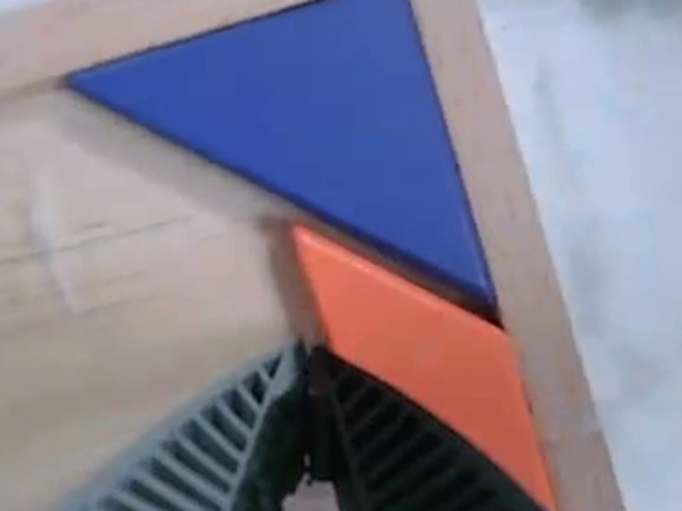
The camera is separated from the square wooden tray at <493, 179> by 12.0 cm.
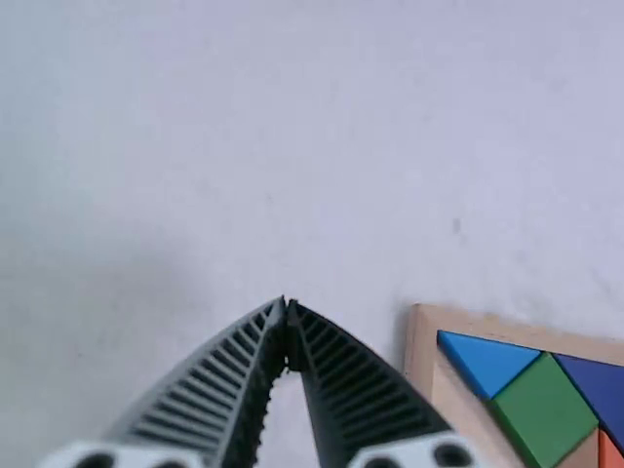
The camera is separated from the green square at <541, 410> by 18.1 cm.
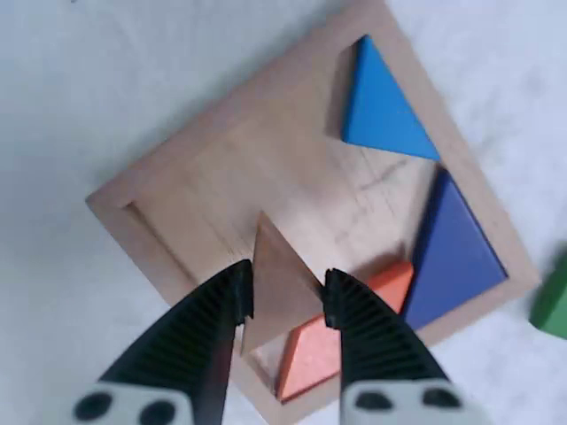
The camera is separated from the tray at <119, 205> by 14.2 cm.
